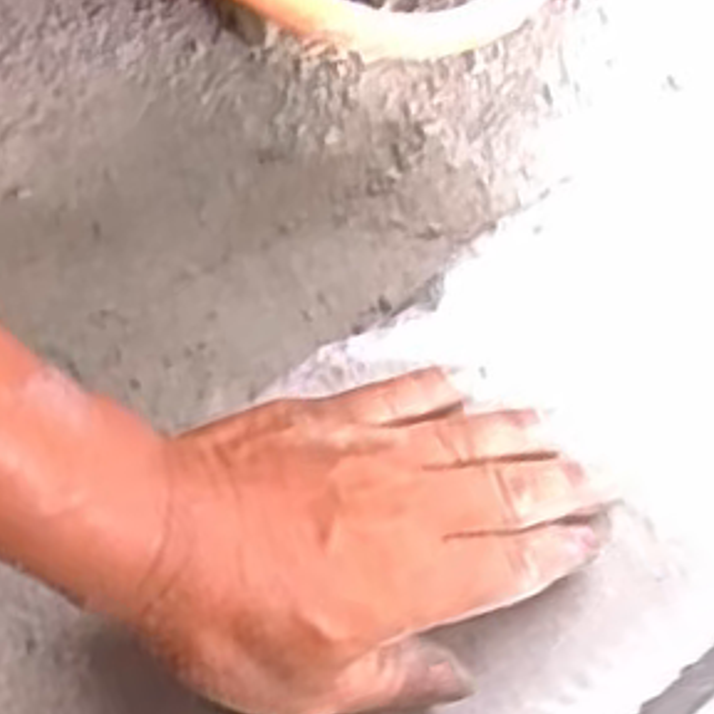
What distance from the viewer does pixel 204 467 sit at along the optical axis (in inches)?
17.03

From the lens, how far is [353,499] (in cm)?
44.4

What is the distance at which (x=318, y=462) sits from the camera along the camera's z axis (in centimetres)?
45.2

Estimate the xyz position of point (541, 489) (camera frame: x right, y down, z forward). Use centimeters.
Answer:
(6.0, 4.2, 48.2)

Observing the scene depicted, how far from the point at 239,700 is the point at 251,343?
0.686 ft

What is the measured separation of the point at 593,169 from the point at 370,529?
10.13 inches

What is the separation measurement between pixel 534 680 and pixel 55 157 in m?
0.298

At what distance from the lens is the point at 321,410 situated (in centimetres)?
47.3

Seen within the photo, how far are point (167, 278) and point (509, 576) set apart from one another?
0.715 ft

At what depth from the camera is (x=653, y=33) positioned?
2.179 ft

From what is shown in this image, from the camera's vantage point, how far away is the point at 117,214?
61.6 cm

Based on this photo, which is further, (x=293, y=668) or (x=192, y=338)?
(x=192, y=338)

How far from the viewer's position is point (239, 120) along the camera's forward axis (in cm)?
63.3

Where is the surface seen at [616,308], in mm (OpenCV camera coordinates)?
(95, -18, 541)

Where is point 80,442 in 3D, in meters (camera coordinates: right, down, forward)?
(-0.076, 0.023, 0.393)

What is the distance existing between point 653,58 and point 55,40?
273mm

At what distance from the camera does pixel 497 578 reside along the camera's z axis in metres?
0.465

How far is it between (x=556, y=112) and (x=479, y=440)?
0.221 m

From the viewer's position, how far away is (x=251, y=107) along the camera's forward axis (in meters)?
0.634

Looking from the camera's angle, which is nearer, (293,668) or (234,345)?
(293,668)
